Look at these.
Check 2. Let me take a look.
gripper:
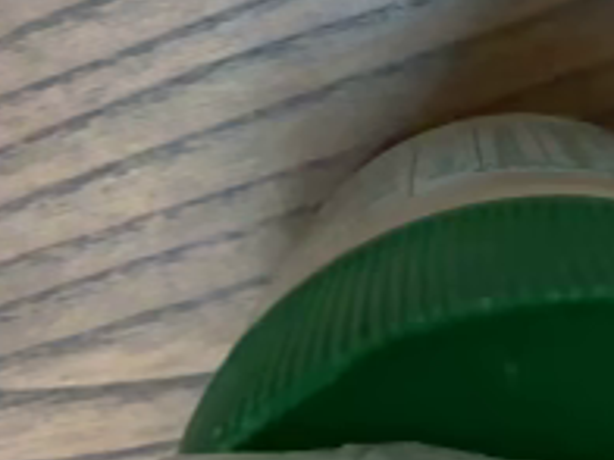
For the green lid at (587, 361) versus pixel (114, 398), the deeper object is pixel (114, 398).
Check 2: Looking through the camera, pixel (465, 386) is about 66 mm away.
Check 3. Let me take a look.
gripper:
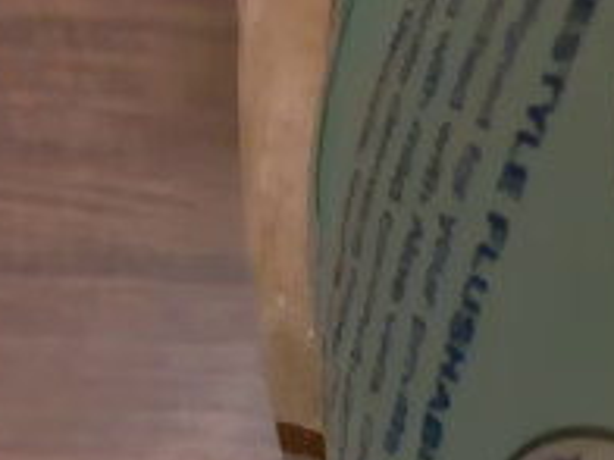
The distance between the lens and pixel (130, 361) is 293 mm.
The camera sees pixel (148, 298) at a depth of 285 mm.
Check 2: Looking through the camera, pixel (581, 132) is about 128 mm away.
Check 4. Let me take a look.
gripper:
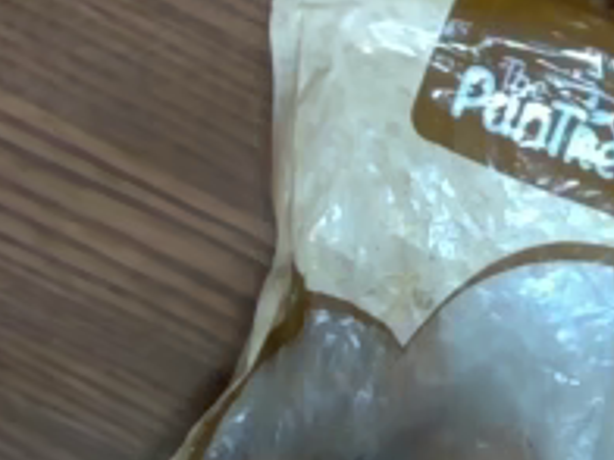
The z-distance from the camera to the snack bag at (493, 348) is 241 mm.
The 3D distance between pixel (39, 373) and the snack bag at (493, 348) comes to 120 mm.
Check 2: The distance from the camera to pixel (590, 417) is 65 mm.
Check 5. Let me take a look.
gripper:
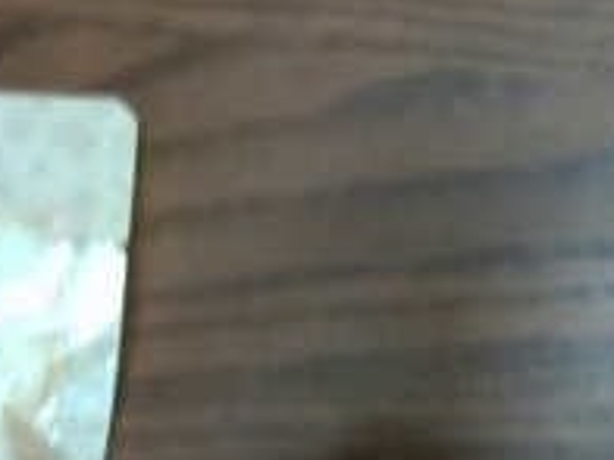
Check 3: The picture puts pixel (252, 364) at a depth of 288 mm.
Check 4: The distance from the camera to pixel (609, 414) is 239 mm.
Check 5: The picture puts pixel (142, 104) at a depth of 207 mm.
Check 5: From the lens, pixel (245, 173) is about 202 mm away.
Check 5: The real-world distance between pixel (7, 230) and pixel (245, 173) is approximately 42 mm.
